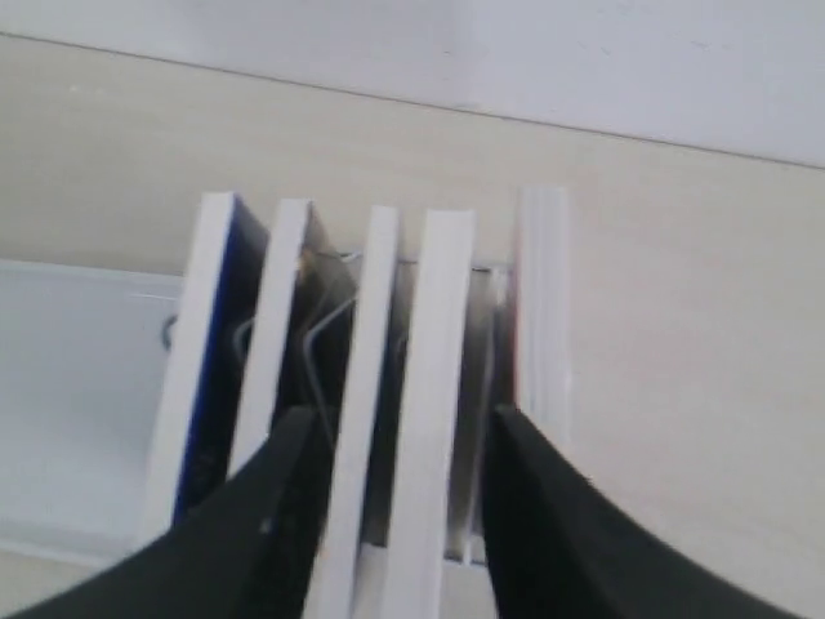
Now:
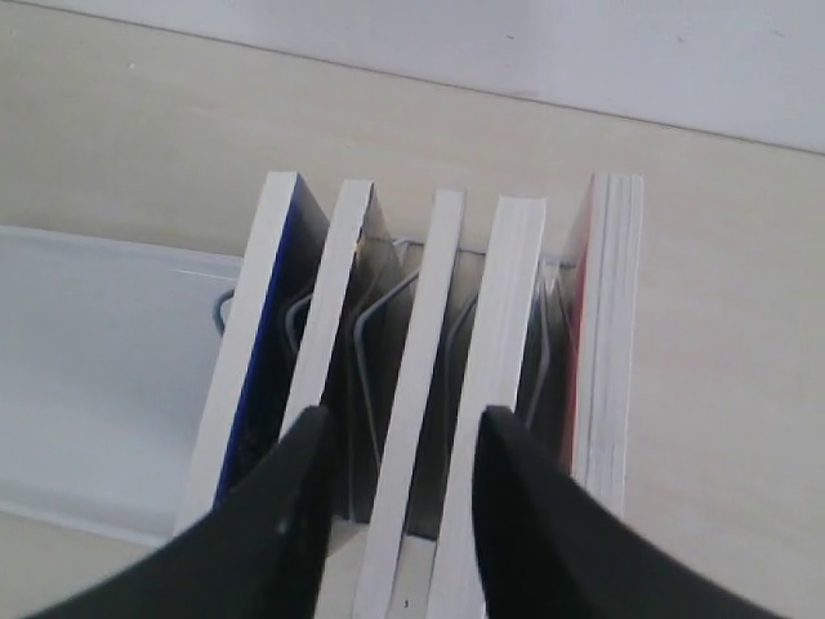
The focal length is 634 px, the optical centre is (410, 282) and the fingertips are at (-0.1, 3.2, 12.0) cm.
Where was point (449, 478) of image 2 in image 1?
[395, 488]
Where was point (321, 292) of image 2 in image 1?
[265, 308]
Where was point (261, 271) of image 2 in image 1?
[202, 291]
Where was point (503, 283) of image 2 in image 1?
[436, 295]
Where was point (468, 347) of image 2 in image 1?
[405, 360]
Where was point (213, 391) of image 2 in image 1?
[161, 412]
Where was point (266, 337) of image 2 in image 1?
[212, 356]
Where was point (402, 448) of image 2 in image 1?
[353, 458]
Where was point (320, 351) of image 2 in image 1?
[267, 368]
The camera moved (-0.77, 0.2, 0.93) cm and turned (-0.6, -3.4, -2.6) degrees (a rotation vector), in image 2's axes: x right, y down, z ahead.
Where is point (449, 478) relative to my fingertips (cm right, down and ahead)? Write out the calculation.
Match in image 1: (395, 488)
Lens distortion: small
Without the rotation = (395, 488) rotated by (0.6, 3.4, 2.6) degrees = (423, 481)
Parallax in x = 423 - 449 = -26 px
Pixels from centre = 423 - 410 = 13 px
Depth = (focal length · move right - pixels from centre · move ahead) / parallax = (634 · (-0.77) - 13 · 0.93) / (-26) = (-488.18 - 12.09) / (-26) = -500.27 / (-26) = 19.2 cm
Right of the camera = (x - centre x) · depth / focal length = (449 - 410) · 19.2 / 634 = 1.2 cm
Down from the camera = (y - centre y) · depth / focal length = (478 - 282) · 19.2 / 634 = 5.9 cm
From the fingertips = (right, down, depth) - fingertips = (1.2, 5.9, 19.2) - (-0.1, 3.2, 12.0) = (1.3, 2.7, 7.2) cm
Between the fingers? no
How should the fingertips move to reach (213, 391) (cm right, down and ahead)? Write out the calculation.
Match in image 1: (161, 412)
Lens distortion: small
Without the rotation = (161, 412) rotated by (0.6, 3.4, 2.6) degrees = (199, 392)
Parallax in x = 199 - 213 = -14 px
Pixels from centre = 199 - 410 = -211 px
Depth = (focal length · move right - pixels from centre · move ahead) / parallax = (634 · (-0.77) - (-211) · 0.93) / (-14) = (-488.18 - (-196.23)) / (-14) = -291.95 / (-14) = 20.9 cm
Right of the camera = (x - centre x) · depth / focal length = (213 - 410) · 20.9 / 634 = -6.5 cm
Down from the camera = (y - centre y) · depth / focal length = (391 - 282) · 20.9 / 634 = 3.6 cm
From the fingertips = (right, down, depth) - fingertips = (-6.5, 3.6, 20.9) - (-0.1, 3.2, 12.0) = (-6.4, 0.4, 8.9) cm
Between the fingers? no
